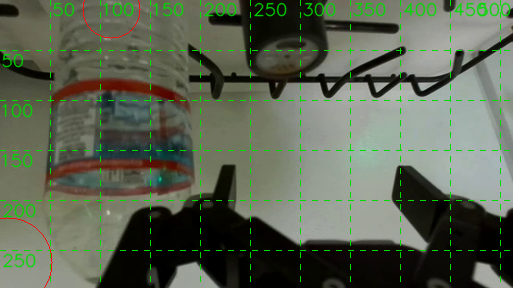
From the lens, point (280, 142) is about 34.5 centimetres away.
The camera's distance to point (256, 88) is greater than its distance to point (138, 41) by 19.8 centimetres.
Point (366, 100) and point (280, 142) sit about 13.1 centimetres from each other.
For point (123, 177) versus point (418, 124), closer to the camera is point (123, 177).
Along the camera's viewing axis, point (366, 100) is 37.9 centimetres out.
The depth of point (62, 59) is 13.4 centimetres.
